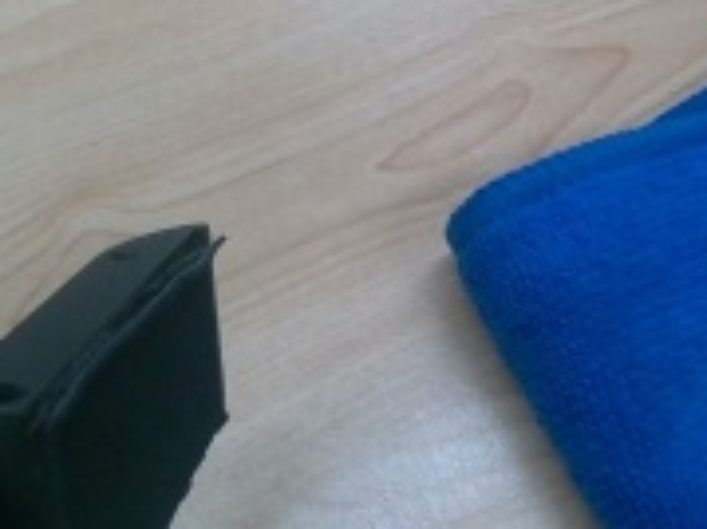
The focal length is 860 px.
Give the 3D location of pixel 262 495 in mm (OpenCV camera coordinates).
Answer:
(-13, 36, 137)

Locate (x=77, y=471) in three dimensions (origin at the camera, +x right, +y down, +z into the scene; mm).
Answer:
(-20, 15, 68)

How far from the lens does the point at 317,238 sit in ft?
0.52

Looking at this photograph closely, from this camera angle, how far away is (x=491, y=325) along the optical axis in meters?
0.14

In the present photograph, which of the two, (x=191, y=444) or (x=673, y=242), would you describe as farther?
(x=673, y=242)

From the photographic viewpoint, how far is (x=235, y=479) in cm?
13.9

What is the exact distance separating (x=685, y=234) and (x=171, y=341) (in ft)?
0.31

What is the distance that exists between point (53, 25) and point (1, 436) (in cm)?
13.5

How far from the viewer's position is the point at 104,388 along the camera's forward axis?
7.3 cm

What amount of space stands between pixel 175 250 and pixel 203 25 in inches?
4.10

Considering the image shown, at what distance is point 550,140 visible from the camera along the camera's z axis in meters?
0.17

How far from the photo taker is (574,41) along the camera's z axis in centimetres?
17.9

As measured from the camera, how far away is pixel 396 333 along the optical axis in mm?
149

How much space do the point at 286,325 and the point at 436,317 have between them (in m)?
0.03

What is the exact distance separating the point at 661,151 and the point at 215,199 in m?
0.08

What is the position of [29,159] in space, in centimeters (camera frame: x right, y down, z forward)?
(-5.9, -2.0, 16.6)

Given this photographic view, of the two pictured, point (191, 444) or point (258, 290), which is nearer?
point (191, 444)

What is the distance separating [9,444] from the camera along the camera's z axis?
65mm

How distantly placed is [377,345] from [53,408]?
86 millimetres

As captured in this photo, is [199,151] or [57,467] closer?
[57,467]

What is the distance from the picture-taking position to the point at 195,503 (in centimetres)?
13.7

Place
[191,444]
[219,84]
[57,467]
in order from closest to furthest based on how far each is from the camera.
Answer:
[57,467] < [191,444] < [219,84]

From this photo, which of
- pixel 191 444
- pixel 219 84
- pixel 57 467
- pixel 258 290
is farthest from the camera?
pixel 219 84
